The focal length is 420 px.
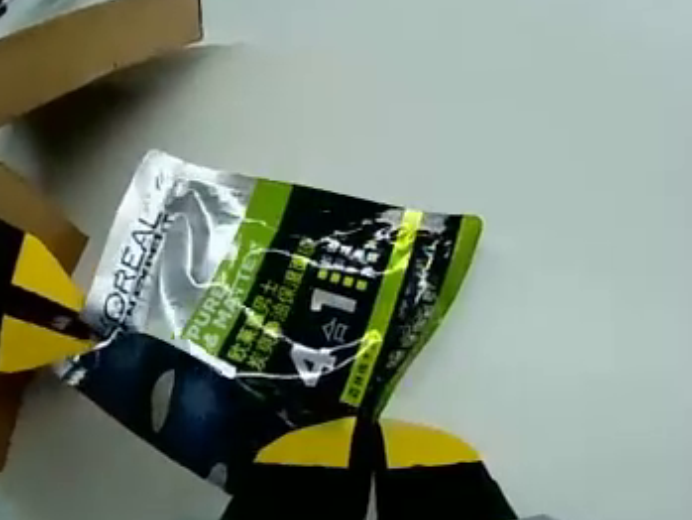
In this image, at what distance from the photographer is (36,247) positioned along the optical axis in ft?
0.409

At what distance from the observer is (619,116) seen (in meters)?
0.148

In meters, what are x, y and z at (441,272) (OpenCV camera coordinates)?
(0.032, 0.004, 0.139)

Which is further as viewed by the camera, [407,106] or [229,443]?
[407,106]

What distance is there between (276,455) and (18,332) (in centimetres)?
10.5

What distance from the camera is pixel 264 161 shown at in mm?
183

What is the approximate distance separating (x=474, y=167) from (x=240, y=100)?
0.422 ft

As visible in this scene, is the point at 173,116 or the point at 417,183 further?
the point at 173,116

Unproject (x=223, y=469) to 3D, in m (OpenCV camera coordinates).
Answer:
(-0.044, 0.075, 0.131)

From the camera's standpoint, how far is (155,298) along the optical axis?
16.2 cm

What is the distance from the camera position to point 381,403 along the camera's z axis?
13.0 centimetres

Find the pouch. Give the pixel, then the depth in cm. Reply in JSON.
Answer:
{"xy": [266, 288], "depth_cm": 15.3}

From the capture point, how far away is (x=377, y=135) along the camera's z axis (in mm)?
173

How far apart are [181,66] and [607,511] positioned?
0.317 metres

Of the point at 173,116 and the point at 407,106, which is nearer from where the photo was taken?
the point at 407,106

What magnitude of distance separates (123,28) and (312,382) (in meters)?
0.190

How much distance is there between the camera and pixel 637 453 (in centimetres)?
10.0

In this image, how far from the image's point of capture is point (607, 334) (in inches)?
4.65

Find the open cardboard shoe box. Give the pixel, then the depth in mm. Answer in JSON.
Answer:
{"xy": [58, 56], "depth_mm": 140}
